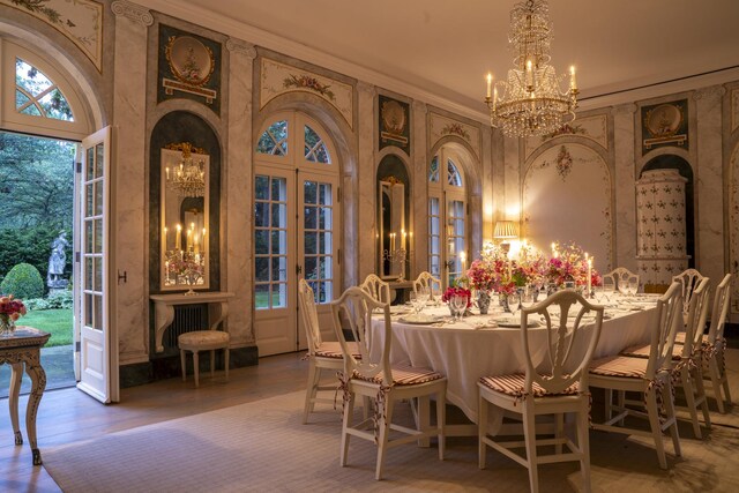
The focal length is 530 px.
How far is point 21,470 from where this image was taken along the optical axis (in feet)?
9.76

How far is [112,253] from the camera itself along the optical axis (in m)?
4.28

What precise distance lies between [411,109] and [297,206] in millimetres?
2523

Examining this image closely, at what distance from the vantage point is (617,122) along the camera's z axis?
851 centimetres

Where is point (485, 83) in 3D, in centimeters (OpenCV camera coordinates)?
(179, -251, 822)

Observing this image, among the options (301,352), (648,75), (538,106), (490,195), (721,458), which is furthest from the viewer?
(490,195)

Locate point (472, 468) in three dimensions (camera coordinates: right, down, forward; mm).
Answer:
(577, 1238, 2973)

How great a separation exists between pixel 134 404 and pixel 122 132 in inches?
94.9

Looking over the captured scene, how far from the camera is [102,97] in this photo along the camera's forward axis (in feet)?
15.5

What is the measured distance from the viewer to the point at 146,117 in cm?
501

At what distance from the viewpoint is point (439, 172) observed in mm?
8727

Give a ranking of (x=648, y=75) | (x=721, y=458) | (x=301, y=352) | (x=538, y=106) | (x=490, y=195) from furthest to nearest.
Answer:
1. (x=490, y=195)
2. (x=648, y=75)
3. (x=301, y=352)
4. (x=538, y=106)
5. (x=721, y=458)

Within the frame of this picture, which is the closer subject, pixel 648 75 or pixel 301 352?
pixel 301 352

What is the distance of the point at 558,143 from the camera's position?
9.16 metres

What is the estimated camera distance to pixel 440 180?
8.73m

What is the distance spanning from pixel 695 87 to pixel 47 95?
8.24 m

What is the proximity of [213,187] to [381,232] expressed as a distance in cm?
262

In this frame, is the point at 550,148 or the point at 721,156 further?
the point at 550,148

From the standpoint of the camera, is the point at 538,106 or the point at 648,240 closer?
the point at 538,106

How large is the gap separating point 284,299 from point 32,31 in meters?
3.62

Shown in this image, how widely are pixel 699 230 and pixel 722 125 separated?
4.96 ft

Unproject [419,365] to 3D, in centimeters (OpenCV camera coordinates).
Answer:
(31, 73, 327)

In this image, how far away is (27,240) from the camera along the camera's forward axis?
34.8 ft
